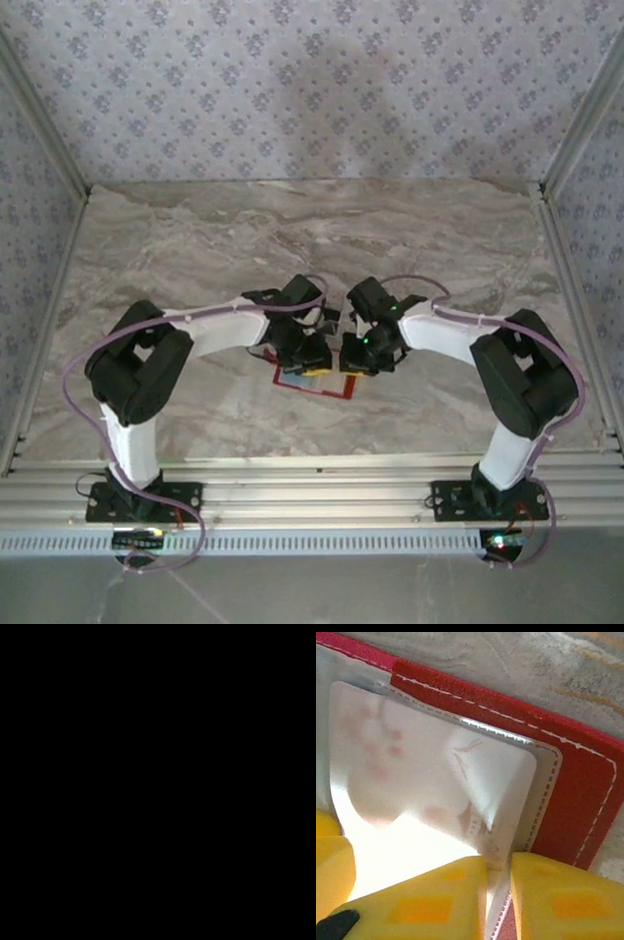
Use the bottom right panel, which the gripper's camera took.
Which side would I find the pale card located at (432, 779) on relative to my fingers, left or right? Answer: left
